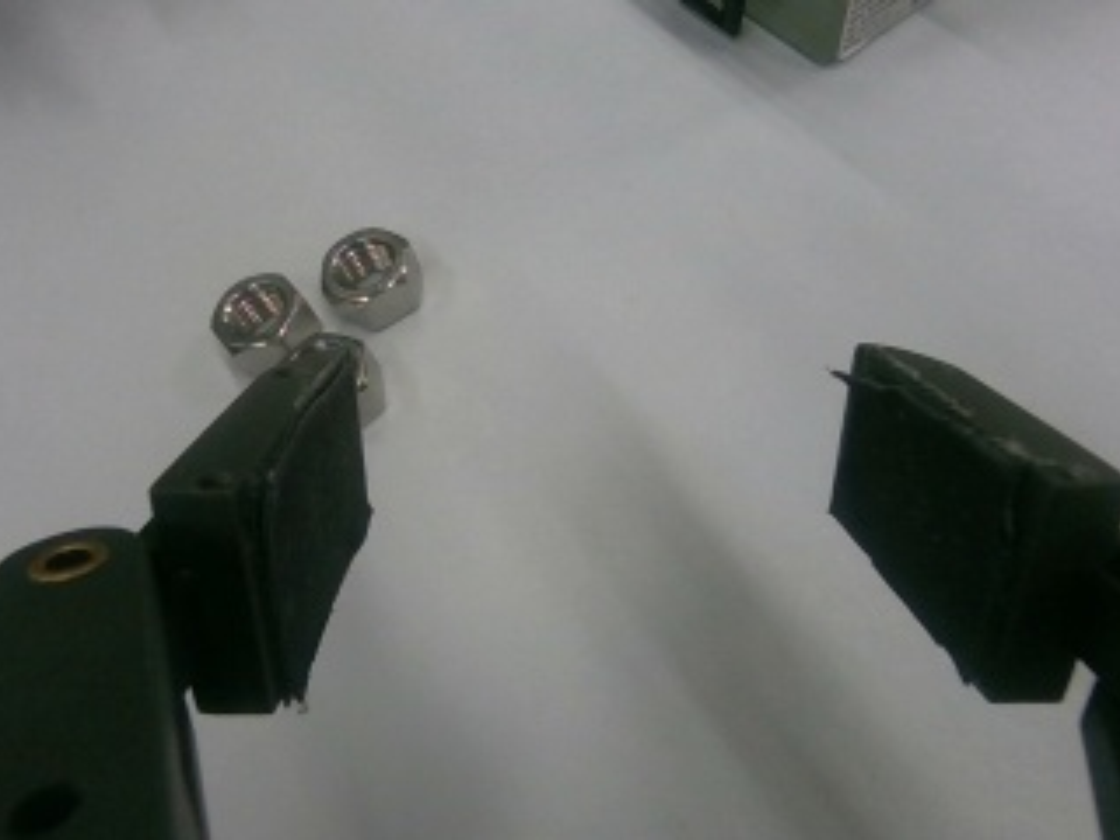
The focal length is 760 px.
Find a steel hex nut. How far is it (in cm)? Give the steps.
Pixel: (372, 267)
Edges: (327, 300), (415, 256)
Span in pixels = sqrt((415 - 327)^2 + (300 - 256)^2) = 98 px
Real span ≈ 2.2 cm
Distance = focal length * real span / span in pixels = 760 * 2.2 / 98 = 17.1 cm
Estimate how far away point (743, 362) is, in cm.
16.2
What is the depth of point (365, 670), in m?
0.144
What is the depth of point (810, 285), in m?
0.168
